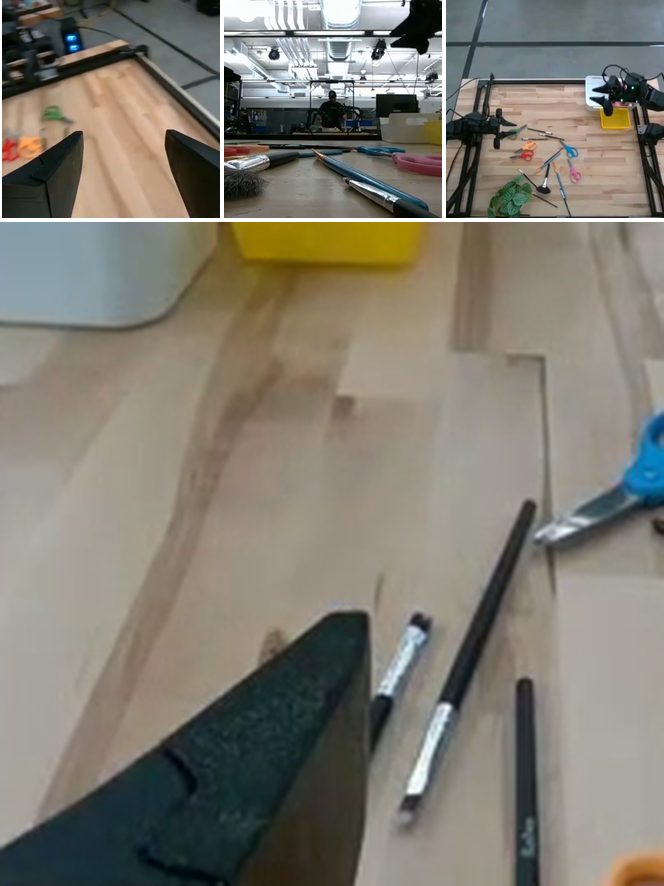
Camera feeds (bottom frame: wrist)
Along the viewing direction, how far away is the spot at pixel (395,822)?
0.273 m

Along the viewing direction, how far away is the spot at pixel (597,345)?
0.476 m

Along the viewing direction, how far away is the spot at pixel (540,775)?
0.282 m

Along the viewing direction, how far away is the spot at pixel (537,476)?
0.394 m

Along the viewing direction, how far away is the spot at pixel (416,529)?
0.370 m

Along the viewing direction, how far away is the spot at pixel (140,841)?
0.064 m

